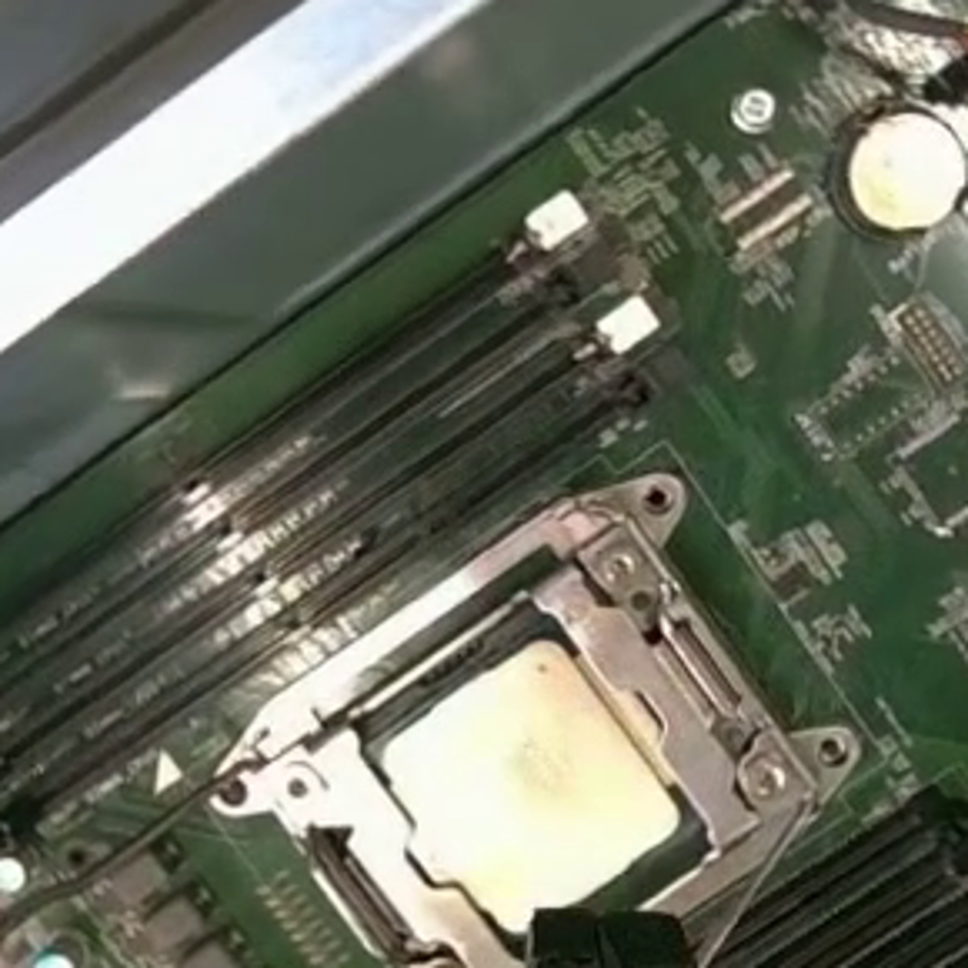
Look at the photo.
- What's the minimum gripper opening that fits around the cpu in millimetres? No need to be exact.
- 45mm.
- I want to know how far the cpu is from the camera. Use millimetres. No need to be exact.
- 238mm.
